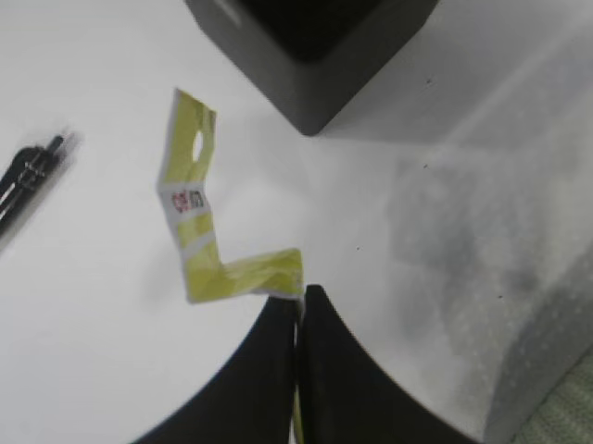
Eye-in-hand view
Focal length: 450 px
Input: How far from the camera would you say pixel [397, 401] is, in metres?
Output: 0.069 m
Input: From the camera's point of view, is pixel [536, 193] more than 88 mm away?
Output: yes
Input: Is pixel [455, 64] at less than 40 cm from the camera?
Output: yes
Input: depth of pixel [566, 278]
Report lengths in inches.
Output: 7.7 in
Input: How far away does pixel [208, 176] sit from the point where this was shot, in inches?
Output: 8.0 in
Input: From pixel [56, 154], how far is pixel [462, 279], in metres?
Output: 0.187 m
